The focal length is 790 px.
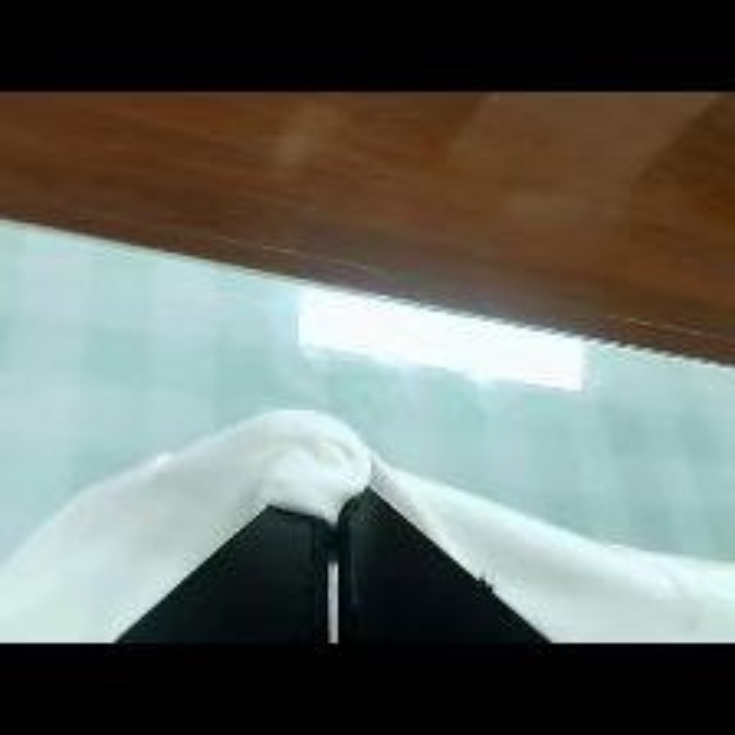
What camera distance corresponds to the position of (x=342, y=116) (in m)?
0.64

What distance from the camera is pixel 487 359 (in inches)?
22.67

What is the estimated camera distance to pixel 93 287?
1.546 ft

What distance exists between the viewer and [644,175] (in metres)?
0.78

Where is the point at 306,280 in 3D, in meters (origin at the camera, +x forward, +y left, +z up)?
(0.541, 0.025, 0.068)

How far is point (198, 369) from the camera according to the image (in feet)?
1.55

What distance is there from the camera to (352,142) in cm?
62.7

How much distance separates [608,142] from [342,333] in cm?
41.5

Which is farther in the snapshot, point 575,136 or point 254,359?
point 575,136

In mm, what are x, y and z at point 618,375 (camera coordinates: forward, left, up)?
(623, -218, 4)

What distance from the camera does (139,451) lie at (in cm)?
43.4

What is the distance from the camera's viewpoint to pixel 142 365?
1.507ft

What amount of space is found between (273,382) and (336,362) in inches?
1.92

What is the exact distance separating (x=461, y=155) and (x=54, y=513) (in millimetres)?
453

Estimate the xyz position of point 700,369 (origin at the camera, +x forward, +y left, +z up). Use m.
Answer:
(0.665, -0.302, 0.009)

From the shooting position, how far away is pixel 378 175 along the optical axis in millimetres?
622

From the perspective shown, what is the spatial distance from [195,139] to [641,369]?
0.39m

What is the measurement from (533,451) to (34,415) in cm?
32.8

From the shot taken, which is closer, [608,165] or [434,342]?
[434,342]

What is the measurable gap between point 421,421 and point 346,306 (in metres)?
0.10

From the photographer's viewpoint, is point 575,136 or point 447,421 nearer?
point 447,421
